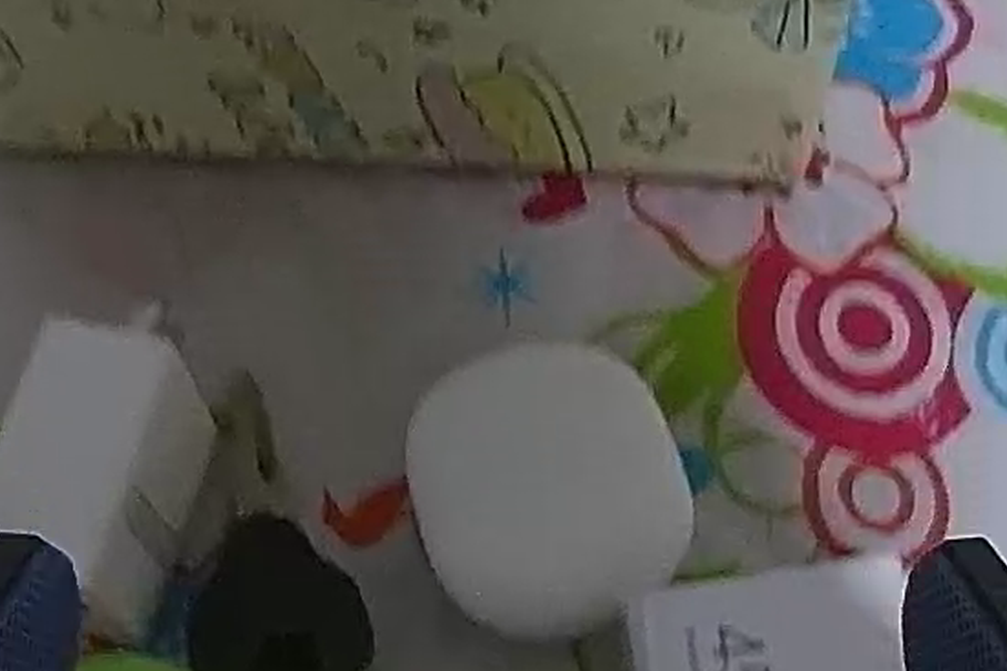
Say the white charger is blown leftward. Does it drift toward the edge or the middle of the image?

the edge

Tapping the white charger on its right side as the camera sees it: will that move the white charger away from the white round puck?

yes

